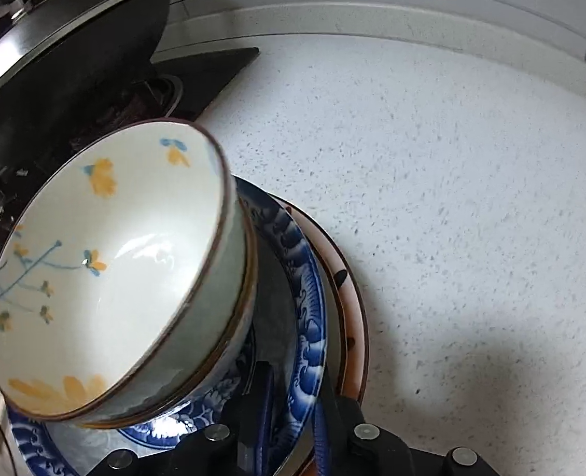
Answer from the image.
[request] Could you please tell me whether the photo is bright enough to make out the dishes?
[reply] Yes, the photo is bright enough to see the dishes clearly.
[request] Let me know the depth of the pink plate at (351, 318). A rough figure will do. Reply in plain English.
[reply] It's about 14 centimetres away.
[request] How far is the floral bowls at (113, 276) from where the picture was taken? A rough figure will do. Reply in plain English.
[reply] 15 centimetres from the camera.
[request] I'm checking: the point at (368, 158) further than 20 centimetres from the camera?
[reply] yes
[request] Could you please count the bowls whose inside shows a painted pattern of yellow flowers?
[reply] There is one bowl showing yellow flowers on its inside.
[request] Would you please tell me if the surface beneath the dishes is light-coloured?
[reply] Yes, it is light-coloured.
